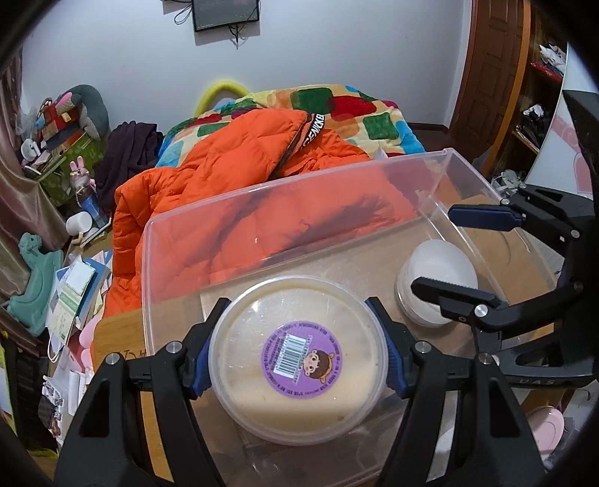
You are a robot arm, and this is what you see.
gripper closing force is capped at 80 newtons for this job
In terms of depth, which comes first from the camera: the wooden table at x=116, y=347 or pixel x=252, y=368?
pixel x=252, y=368
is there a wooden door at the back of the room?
yes, there is
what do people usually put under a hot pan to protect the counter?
a trivet or heat mat
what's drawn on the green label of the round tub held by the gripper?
the label is purple, with a cartoon face
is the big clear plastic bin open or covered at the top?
open at the top
Say how far the orange jacket at x=225, y=176 is from the wooden table at x=116, y=347.
around 20.0 cm
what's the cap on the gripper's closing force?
80 newtons
